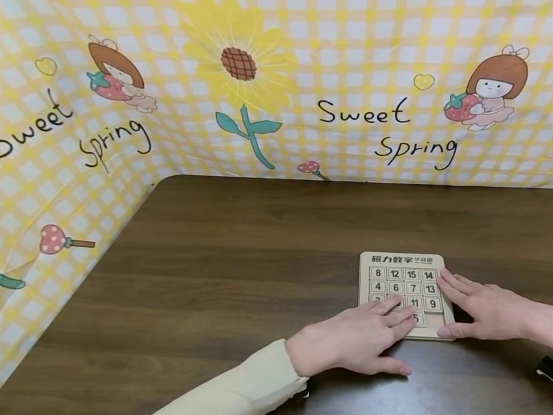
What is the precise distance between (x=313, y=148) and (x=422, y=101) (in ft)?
0.74

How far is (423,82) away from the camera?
49.9 cm

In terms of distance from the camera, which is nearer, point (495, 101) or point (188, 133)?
point (495, 101)

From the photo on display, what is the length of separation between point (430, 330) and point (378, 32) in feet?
1.58

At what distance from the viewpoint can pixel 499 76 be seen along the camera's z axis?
47.3 cm

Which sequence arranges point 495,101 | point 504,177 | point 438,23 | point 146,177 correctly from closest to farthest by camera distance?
point 438,23 < point 495,101 < point 504,177 < point 146,177

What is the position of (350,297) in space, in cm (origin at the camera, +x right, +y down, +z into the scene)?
(12.1, 16.4, 53.6)

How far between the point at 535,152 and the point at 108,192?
32.51 inches

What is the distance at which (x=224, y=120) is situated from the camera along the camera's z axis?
67.6 cm

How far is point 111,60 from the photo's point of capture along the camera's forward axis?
611 millimetres

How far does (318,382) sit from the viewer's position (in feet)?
1.48

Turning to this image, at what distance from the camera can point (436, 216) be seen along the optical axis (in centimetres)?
63.6

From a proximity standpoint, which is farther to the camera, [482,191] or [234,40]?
[482,191]

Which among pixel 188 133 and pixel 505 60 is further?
pixel 188 133

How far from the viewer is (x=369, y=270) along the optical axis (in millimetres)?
550

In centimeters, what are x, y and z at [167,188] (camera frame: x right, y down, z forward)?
(-23.3, -4.7, 80.5)

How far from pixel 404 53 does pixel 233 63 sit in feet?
0.87

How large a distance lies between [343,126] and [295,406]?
0.49 meters

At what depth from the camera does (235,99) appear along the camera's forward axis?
62.6cm

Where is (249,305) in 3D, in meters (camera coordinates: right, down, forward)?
(-0.040, 0.174, 0.551)

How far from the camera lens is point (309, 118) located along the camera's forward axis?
0.60 meters

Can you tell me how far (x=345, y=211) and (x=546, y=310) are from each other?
39.6 centimetres

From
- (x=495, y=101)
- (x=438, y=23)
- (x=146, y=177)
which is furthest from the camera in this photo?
(x=146, y=177)
